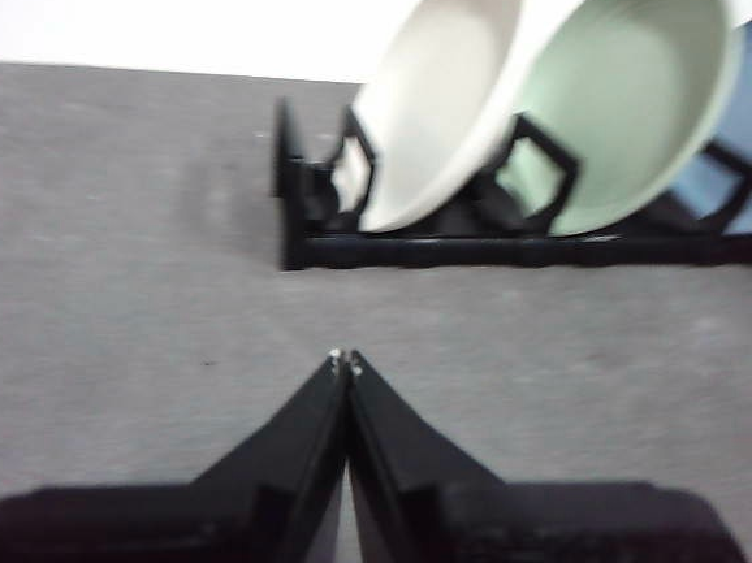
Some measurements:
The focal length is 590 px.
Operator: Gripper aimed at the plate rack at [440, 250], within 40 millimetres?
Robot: no
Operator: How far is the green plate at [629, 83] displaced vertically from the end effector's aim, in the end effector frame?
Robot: up 36 millimetres
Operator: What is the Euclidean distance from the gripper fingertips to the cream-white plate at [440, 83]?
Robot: 324 millimetres
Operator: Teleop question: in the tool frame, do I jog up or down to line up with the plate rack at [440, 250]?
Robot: down
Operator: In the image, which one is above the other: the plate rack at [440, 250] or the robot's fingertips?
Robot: the plate rack at [440, 250]
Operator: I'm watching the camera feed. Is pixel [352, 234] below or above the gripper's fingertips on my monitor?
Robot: above
